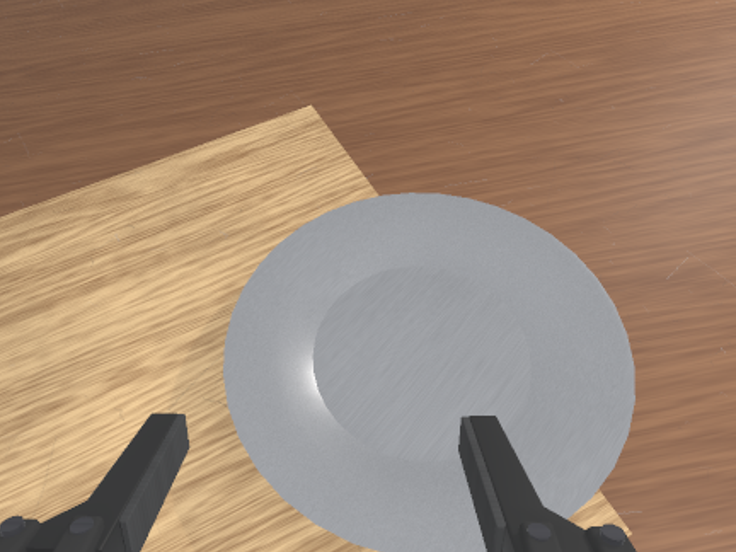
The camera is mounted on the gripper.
measured distance the plate located at (416, 355) to point (350, 53): 251 millimeters
point (213, 394) → point (36, 17) length: 393 millimeters
point (246, 31) camera depth: 413 millimeters
closer: point (36, 17) or the plate located at (416, 355): the plate located at (416, 355)
depth of point (302, 92): 366 millimeters
camera depth of point (321, 92): 366 millimeters
point (213, 394) camera depth: 237 millimeters
